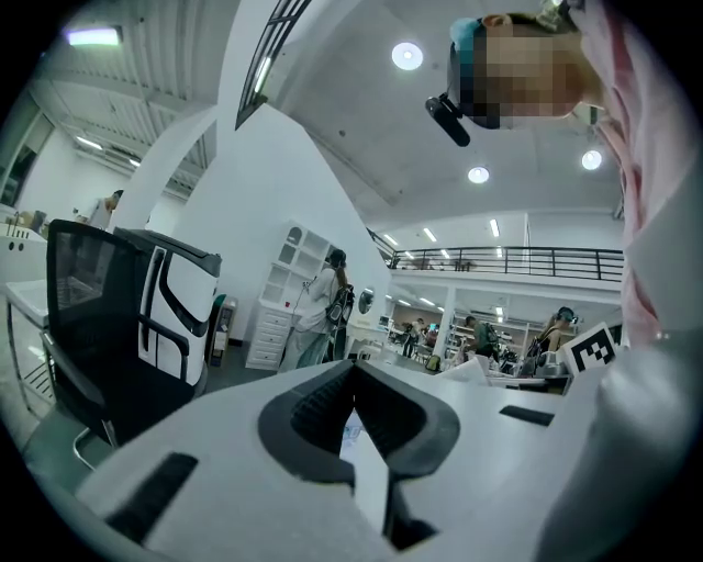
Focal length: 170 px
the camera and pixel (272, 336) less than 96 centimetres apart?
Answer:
no
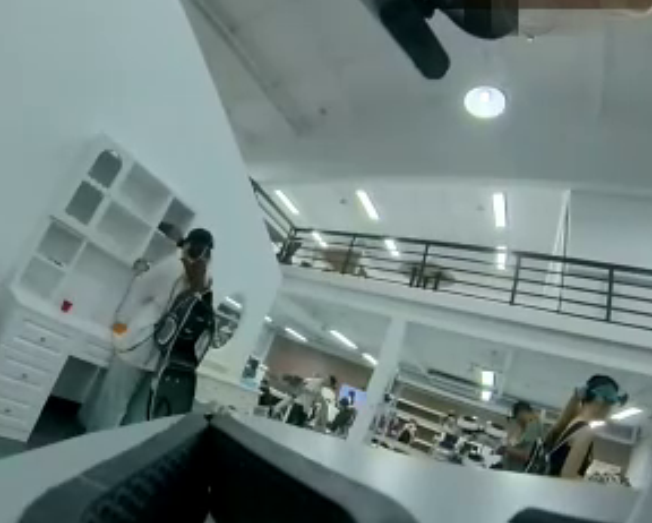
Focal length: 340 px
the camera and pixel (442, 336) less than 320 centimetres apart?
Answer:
no
